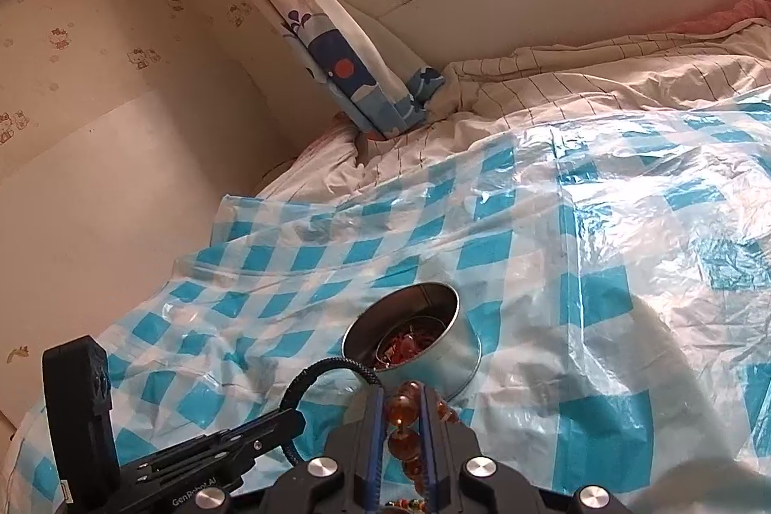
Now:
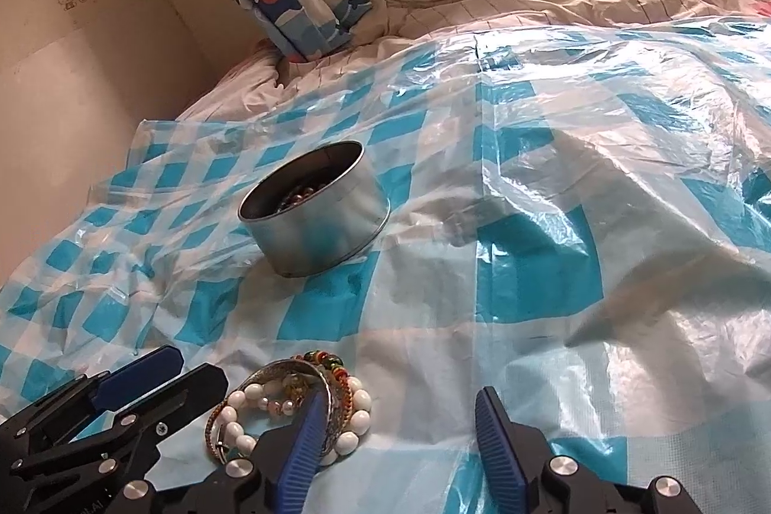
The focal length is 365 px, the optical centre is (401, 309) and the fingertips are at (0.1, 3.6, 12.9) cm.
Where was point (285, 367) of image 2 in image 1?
[392, 510]
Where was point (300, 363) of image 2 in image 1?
[406, 510]
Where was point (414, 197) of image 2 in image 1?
[503, 346]
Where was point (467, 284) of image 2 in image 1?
[547, 458]
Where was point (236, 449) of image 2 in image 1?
out of view
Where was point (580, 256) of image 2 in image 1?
[640, 442]
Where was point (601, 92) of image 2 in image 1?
[676, 232]
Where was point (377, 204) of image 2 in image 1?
[470, 350]
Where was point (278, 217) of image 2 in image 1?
[385, 373]
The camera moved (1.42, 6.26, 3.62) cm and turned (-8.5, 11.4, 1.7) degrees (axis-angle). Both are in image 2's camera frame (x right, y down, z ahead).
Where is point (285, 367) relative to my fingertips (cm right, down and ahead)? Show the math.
Match in image 1: (392, 510)
Lens distortion: too large to triangulate
Estimated depth ~ 16.5 cm
Right of the camera ~ -5.5 cm
Down from the camera ~ 2.7 cm
From the fingertips = (right, down, depth) - fingertips = (-5.5, 2.7, 16.5) - (0.1, 3.6, 12.9) = (-5.6, -0.9, 3.6) cm
If I closed now, would that point be between the fingertips? no
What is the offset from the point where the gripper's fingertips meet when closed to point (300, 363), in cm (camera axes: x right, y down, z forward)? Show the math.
Match in image 1: (406, 510)
Lens distortion: too large to triangulate
Estimated depth ~ 16.0 cm
Right of the camera ~ -4.6 cm
Down from the camera ~ 2.5 cm
From the fingertips = (right, down, depth) - fingertips = (-4.6, 2.5, 16.0) - (0.1, 3.6, 12.9) = (-4.7, -1.1, 3.1) cm
If I closed now, would that point be between the fingertips? no
